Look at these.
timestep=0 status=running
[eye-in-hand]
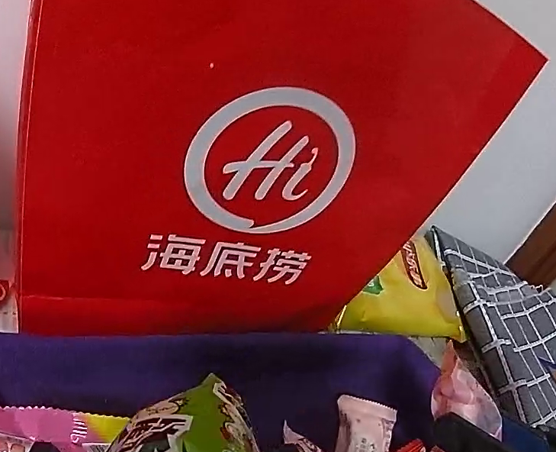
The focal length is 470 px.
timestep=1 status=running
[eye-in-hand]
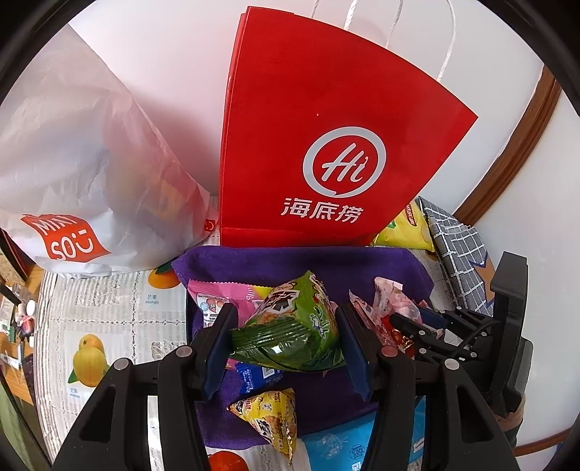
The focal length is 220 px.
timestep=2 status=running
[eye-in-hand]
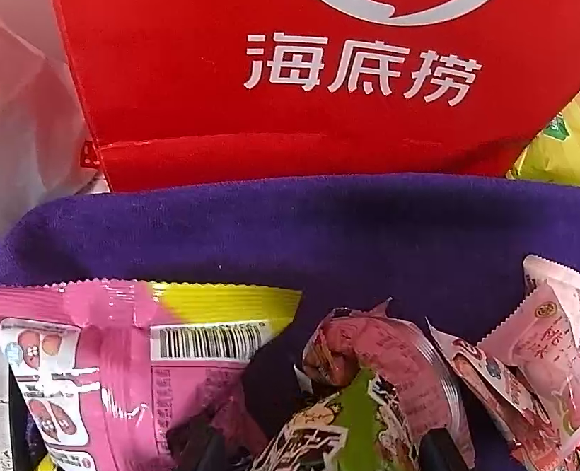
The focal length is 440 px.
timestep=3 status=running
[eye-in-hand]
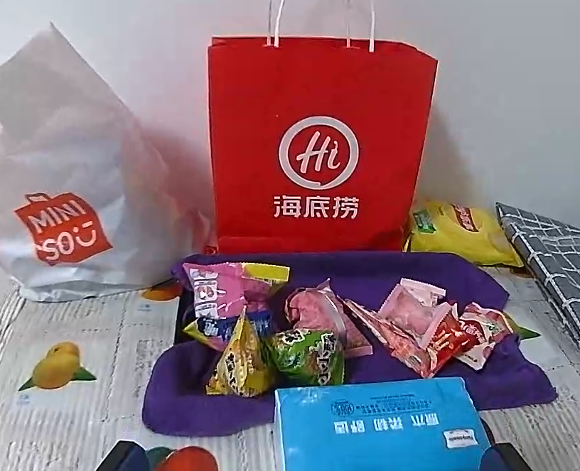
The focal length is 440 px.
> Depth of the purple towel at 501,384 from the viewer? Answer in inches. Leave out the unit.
13.6
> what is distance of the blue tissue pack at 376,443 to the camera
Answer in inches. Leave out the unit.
10.6
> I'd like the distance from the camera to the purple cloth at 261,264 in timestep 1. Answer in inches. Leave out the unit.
10.6
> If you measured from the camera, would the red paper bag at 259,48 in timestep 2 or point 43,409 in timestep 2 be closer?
point 43,409 in timestep 2
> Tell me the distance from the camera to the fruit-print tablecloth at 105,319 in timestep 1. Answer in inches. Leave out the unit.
7.5
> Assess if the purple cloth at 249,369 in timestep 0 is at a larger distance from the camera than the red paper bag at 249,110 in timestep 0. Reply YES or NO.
YES.
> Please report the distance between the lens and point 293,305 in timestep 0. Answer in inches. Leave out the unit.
11.9
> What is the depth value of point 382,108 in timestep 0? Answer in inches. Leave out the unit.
8.4
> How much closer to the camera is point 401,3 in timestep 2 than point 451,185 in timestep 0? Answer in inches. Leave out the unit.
5.0
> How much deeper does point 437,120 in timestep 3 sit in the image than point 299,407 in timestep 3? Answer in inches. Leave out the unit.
11.6
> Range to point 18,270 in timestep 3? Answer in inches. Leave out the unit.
17.3
